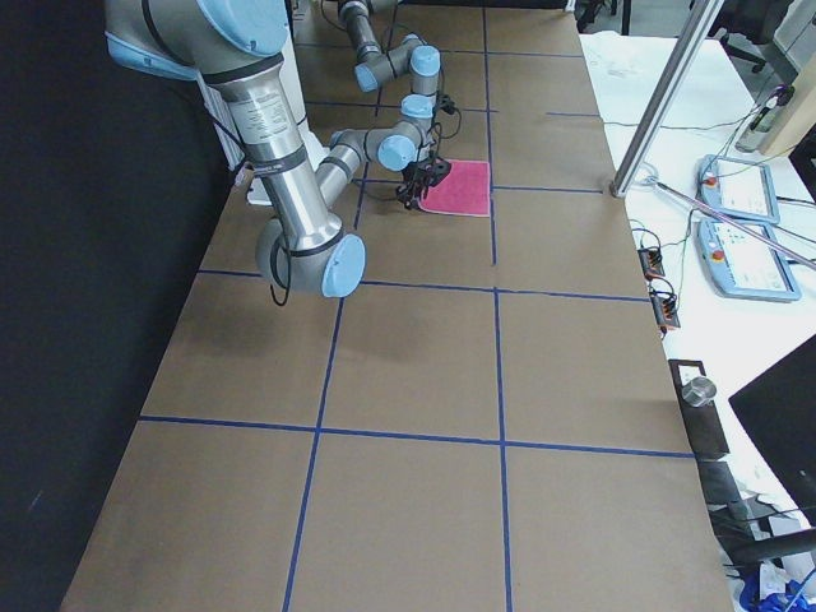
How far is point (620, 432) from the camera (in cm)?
101.7
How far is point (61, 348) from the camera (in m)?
0.90
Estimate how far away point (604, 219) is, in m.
1.39
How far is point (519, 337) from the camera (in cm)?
115.3
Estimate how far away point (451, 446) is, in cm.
100.1
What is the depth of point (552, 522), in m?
0.92
